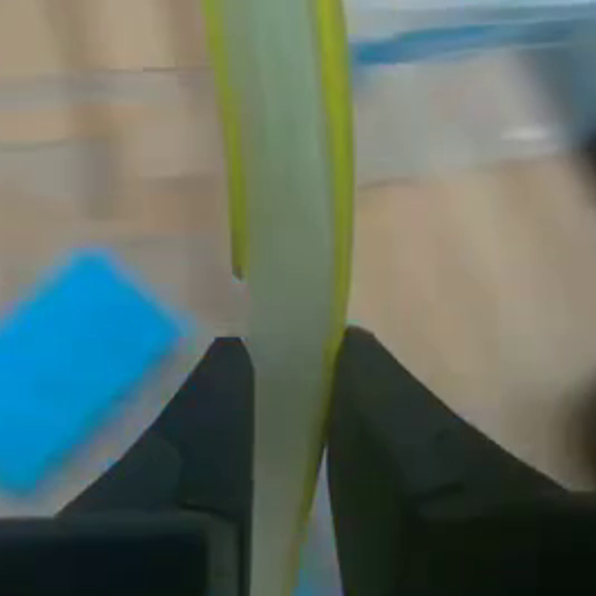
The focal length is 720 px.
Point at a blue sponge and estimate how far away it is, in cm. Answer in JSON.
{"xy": [27, 387], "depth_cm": 29.8}
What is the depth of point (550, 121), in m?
0.425
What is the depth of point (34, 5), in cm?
44.4
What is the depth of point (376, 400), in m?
0.081
